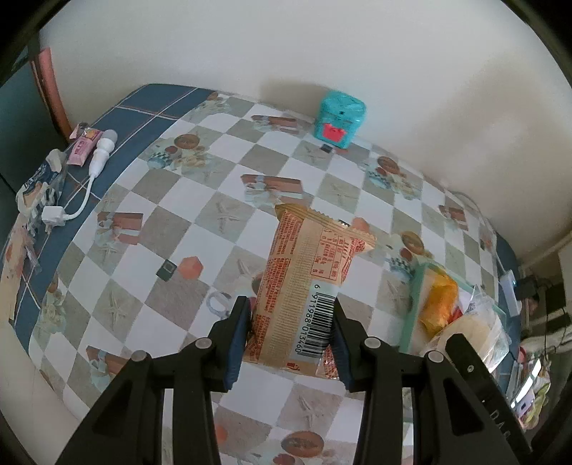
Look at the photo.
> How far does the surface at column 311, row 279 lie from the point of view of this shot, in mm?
102
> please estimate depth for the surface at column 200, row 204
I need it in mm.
288
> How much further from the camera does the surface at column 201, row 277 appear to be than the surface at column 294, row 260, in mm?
142
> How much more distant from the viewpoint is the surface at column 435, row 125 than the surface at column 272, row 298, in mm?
212
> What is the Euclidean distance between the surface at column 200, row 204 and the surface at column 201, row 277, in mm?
104
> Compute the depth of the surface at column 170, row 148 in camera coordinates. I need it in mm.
324
